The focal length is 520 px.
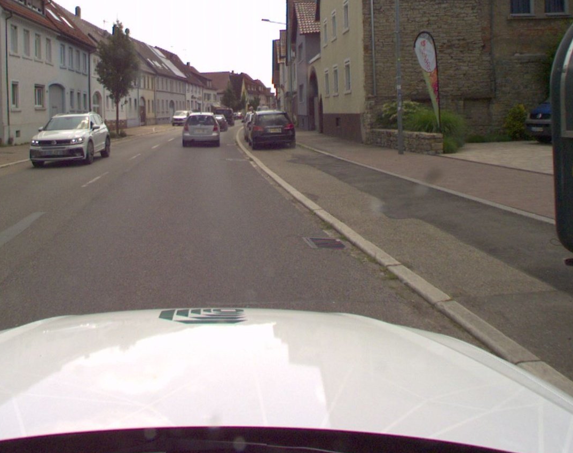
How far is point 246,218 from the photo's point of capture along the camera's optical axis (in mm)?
7693

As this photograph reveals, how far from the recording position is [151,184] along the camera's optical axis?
1093 cm

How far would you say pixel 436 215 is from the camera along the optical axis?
304 inches

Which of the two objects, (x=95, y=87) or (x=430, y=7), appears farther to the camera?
(x=95, y=87)

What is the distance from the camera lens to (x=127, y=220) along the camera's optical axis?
286 inches

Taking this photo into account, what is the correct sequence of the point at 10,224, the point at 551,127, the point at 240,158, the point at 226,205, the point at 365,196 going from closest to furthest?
1. the point at 551,127
2. the point at 10,224
3. the point at 226,205
4. the point at 365,196
5. the point at 240,158

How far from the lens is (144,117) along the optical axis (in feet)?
199

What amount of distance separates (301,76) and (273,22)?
5.61 metres

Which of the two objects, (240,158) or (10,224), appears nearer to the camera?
(10,224)

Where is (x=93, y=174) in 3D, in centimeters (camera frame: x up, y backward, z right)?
(119, -1253, -490)

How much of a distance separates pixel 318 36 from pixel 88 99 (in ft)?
59.6

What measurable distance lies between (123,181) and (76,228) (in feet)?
15.9

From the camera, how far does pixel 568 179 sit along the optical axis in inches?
155

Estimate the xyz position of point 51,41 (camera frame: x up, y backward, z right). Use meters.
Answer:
(10.98, -28.86, -14.63)

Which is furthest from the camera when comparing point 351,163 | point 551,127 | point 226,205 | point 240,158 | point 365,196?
point 240,158

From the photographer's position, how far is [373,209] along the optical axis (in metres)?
8.39

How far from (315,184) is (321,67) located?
19191 mm

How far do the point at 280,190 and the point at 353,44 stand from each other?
41.2 ft

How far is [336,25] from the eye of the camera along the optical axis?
23.8 m

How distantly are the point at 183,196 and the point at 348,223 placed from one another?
352 centimetres

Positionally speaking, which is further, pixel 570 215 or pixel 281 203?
pixel 281 203

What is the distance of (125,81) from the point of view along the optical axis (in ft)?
112

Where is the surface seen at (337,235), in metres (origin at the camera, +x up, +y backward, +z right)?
(-0.09, -7.05, 0.58)
